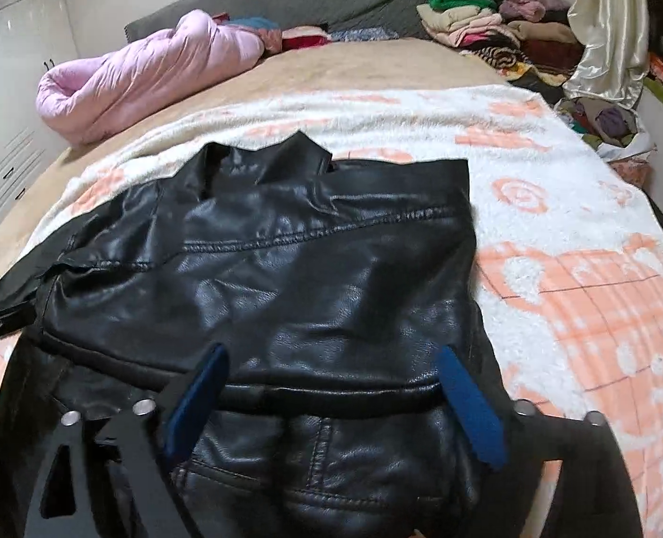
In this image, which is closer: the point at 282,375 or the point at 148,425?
point at 148,425

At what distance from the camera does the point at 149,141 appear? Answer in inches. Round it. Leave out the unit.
17

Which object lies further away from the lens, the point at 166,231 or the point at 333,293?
point at 166,231

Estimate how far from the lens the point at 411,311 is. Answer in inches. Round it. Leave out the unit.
6

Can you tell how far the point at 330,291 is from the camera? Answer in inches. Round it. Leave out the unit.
7

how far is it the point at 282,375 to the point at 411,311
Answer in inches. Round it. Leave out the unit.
3

